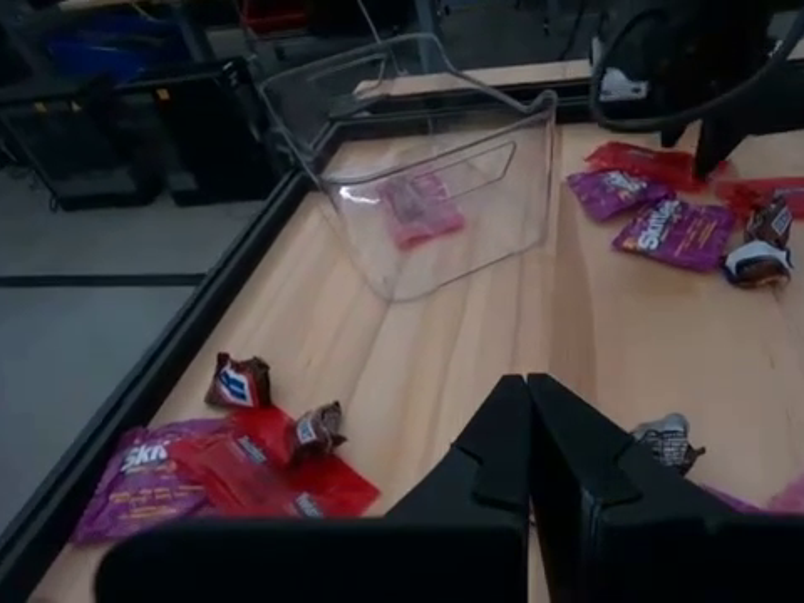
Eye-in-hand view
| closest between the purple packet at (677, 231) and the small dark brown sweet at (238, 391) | small dark brown sweet |
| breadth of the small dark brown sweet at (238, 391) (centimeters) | 3.5 |
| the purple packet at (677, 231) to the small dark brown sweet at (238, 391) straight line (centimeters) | 31.5 |
